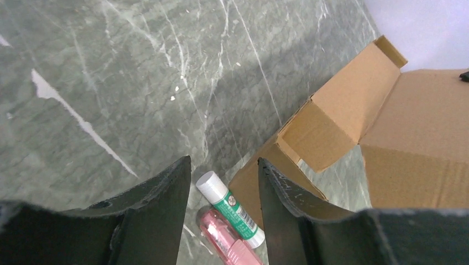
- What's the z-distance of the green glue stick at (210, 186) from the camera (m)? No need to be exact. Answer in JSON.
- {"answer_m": 0.20}
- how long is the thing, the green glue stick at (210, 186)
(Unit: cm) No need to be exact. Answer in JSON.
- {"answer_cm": 8}
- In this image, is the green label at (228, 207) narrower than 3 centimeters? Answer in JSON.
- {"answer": true}
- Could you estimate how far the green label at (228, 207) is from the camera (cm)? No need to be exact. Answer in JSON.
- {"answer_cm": 21}
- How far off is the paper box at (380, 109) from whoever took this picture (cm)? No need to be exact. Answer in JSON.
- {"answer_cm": 21}
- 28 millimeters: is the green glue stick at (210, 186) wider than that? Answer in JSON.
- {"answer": false}
